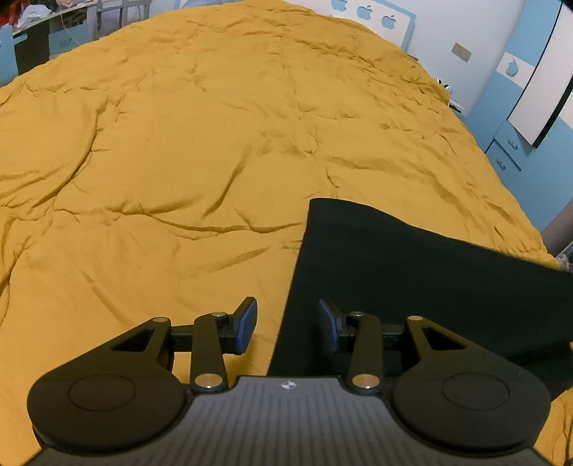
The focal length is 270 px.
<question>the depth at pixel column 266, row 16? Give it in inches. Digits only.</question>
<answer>32</answer>
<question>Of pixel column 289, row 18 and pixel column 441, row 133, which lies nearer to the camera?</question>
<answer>pixel column 441, row 133</answer>
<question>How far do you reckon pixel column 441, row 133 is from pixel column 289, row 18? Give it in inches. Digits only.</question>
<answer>32</answer>
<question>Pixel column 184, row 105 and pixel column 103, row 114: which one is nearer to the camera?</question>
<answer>pixel column 103, row 114</answer>
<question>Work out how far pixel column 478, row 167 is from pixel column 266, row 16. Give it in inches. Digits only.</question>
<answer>39</answer>
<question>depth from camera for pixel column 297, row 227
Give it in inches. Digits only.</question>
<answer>10</answer>
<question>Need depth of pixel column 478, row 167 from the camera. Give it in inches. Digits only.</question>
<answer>20</answer>
